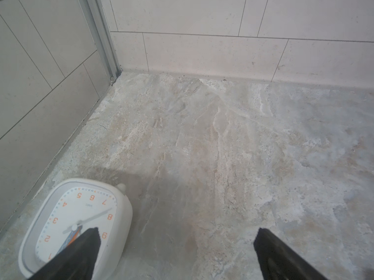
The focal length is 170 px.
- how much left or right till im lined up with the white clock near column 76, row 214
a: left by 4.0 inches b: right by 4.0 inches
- a
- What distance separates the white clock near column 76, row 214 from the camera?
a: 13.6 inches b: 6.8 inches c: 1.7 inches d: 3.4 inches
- b
